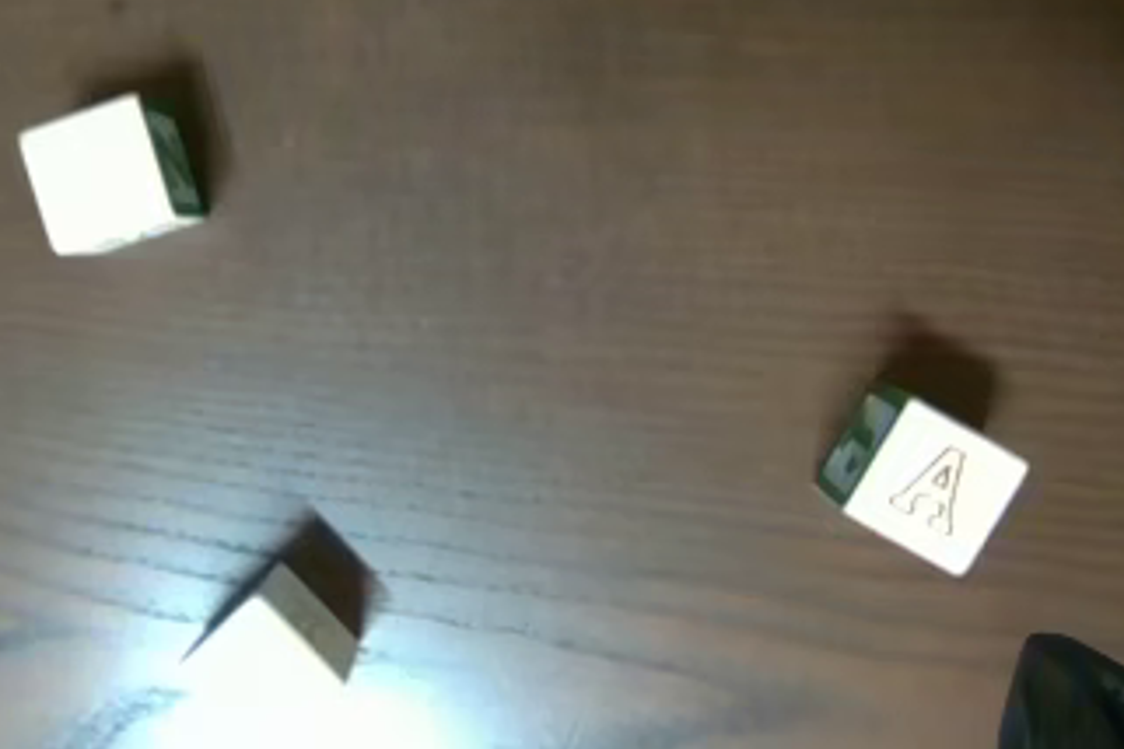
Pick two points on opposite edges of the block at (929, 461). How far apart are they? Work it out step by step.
Real size ≈ 3.0 cm
Edge pixels: (884, 537), (954, 420)
Apparent size = √((954 − 884)² + (537 − 420)²) = 136 px
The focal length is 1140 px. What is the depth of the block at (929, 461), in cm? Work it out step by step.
Distance from the camera = focal length × real size ÷ apparent size = 1140 × 3.0 ÷ 136 = 25.1 cm
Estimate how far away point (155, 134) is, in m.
0.265
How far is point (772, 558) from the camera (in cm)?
28.4
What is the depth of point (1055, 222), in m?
0.273
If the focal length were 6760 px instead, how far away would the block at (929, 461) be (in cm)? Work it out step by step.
Distance from the camera = focal length × real size ÷ apparent size = 6760 × 3.0 ÷ 136 = 149.1 cm
